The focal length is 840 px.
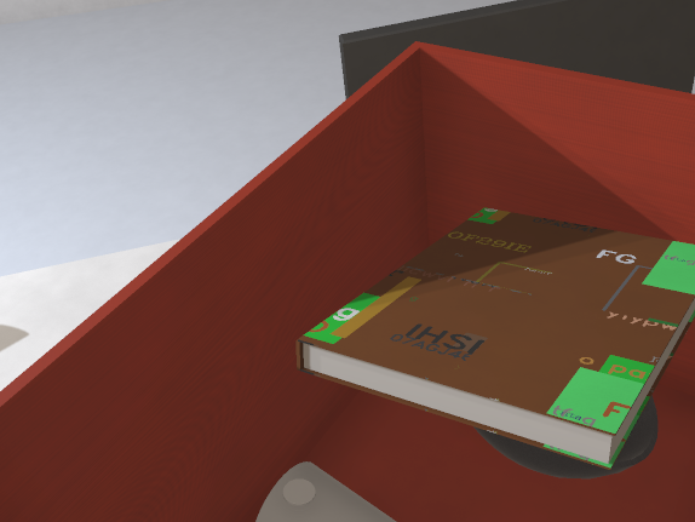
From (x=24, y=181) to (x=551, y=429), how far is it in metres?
2.492

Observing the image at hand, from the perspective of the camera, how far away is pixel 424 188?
59.1cm

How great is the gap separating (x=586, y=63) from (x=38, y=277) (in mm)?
1357

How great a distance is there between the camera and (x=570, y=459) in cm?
41.6

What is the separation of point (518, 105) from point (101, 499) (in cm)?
32.3

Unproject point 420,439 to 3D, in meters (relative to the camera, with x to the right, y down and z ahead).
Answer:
(0.049, 0.119, 0.564)

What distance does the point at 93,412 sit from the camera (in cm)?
37.4

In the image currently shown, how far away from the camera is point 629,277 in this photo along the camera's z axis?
0.430m

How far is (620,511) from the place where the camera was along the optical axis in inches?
20.01

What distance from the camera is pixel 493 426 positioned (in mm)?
334

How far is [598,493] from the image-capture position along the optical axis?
519 mm

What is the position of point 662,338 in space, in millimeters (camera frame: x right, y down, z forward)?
(138, 34, 370)

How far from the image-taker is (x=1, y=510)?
34.4 centimetres

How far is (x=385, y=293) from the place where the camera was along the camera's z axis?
41.6cm

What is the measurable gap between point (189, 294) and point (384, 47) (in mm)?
1326

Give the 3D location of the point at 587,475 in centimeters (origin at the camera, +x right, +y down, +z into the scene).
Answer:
(12.2, 10.9, 42.9)

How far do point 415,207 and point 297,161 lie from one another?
159mm

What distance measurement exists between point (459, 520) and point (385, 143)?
236mm
